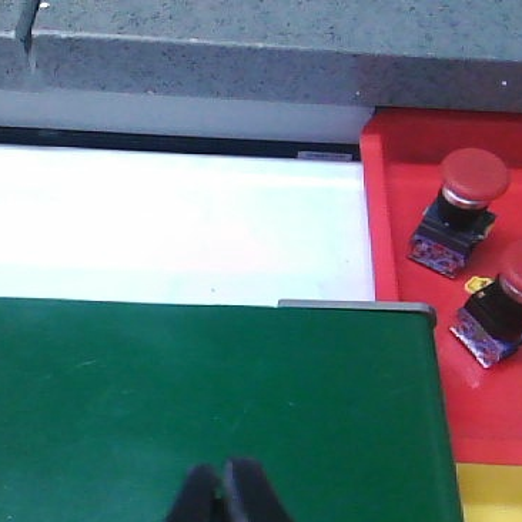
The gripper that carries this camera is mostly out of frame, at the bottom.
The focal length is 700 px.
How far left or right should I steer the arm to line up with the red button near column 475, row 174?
5.3in right
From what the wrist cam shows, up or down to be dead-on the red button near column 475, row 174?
up
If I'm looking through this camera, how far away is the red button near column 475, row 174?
approximately 15.1in
